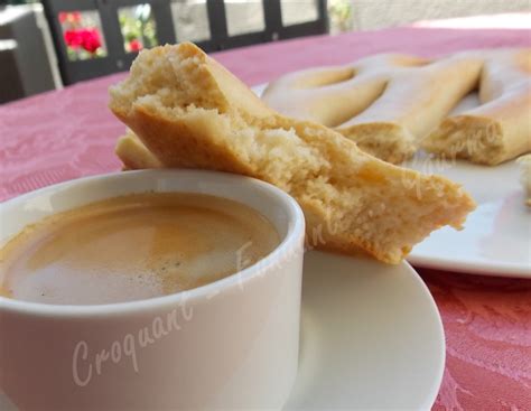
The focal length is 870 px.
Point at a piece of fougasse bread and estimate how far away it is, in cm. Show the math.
Pixel: (281, 153)
Opposite edges: (127, 80), (459, 224)
Size in pixels = √((459 − 127)² + (224 − 80)²) = 362 px
Real size ≈ 8.5 cm
Distance = focal length × real size / size in pixels = 870 × 8.5 / 362 = 20.4 cm
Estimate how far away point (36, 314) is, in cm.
18.2
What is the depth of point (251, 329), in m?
0.188
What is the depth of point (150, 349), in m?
0.184
